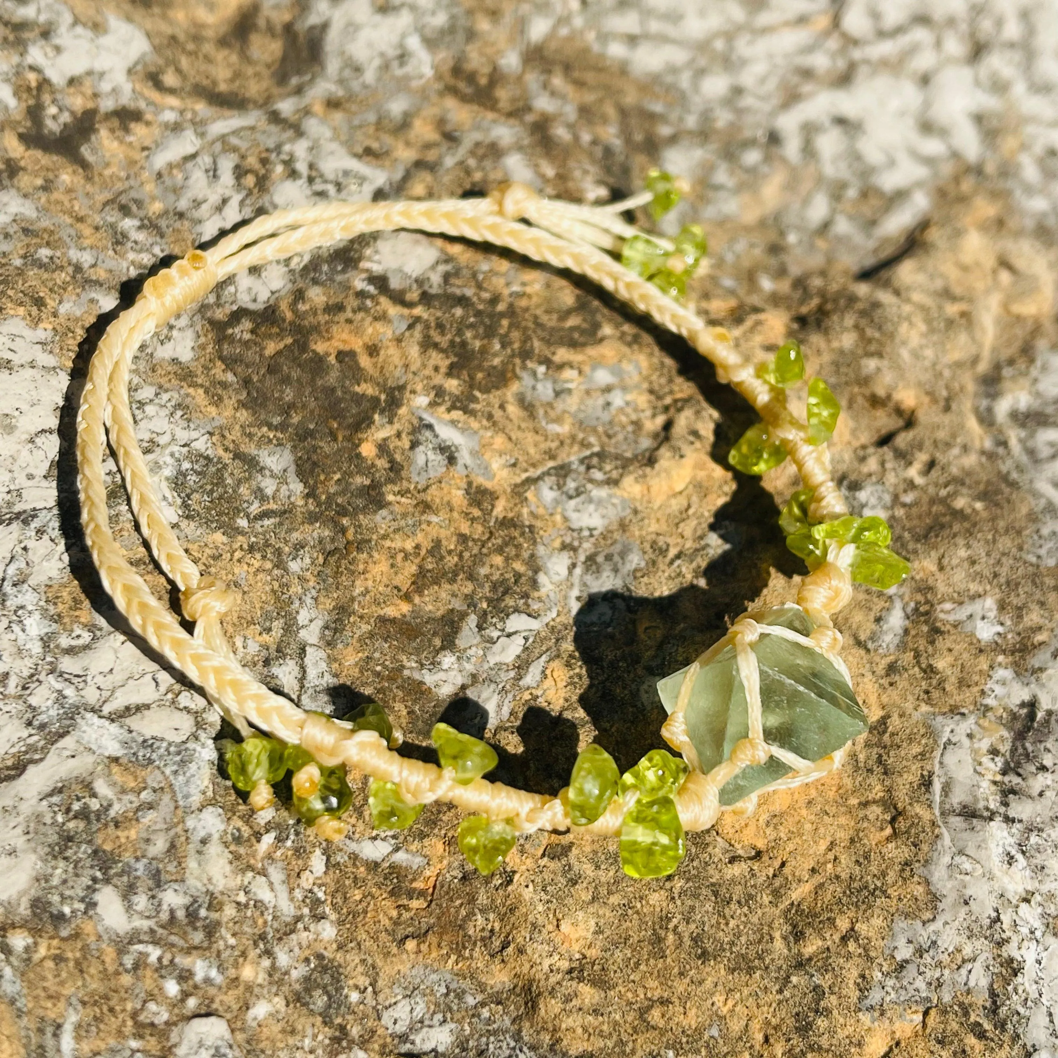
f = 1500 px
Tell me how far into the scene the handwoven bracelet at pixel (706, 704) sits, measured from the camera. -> 0.129 m
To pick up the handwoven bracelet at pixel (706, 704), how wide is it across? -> 0.059 m
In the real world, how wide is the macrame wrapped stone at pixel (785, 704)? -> 0.014 m
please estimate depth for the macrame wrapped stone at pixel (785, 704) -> 0.127 m
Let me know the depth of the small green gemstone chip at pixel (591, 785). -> 0.123 m
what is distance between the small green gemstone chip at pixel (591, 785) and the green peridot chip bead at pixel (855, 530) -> 0.035 m
